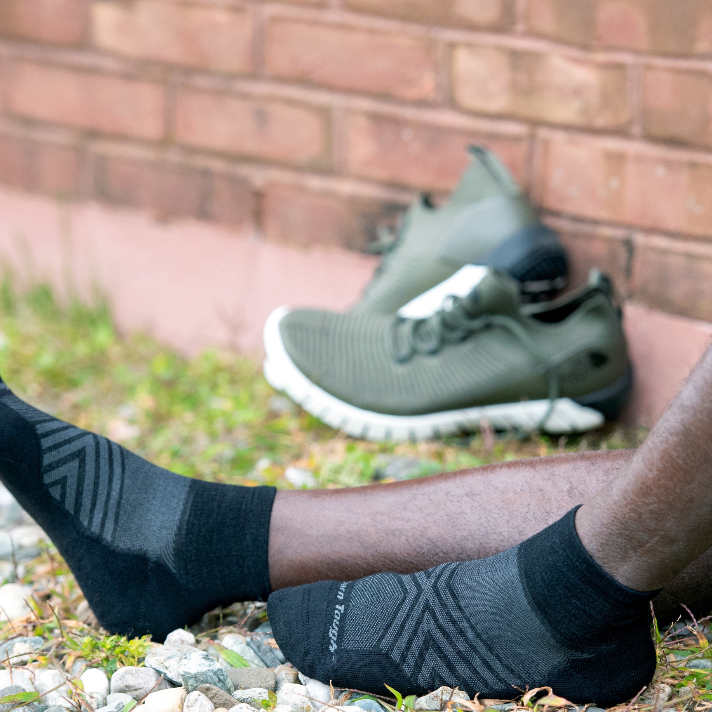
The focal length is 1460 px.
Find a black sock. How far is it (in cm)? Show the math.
Position in the image: (476, 625)
Endpoints: (275, 628), (647, 625)
Apparent size = sqrt((647 - 275)^2 + (628 - 625)^2) = 372 px
Real size: about 23.8 cm
Depth = focal length * real size / apparent size = 1460 * 23.8 / 372 = 93.4 cm
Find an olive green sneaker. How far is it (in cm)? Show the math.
Position in the image: (456, 363)
Endpoints: (266, 371), (627, 358)
Apparent size = sqrt((627 - 266)^2 + (371 - 358)^2) = 361 px
Real size: about 32.7 cm
Depth = focal length * real size / apparent size = 1460 * 32.7 / 361 = 132.2 cm
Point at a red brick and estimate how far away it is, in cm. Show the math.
Position in the image: (421, 150)
Endpoints: (347, 145), (527, 156)
Apparent size = sqrt((527 - 347)^2 + (156 - 145)^2) = 180 px
Real size: about 17.6 cm
Depth = focal length * real size / apparent size = 1460 * 17.6 / 180 = 142.8 cm
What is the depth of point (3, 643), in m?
1.042
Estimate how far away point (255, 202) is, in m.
1.539
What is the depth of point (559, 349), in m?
1.305
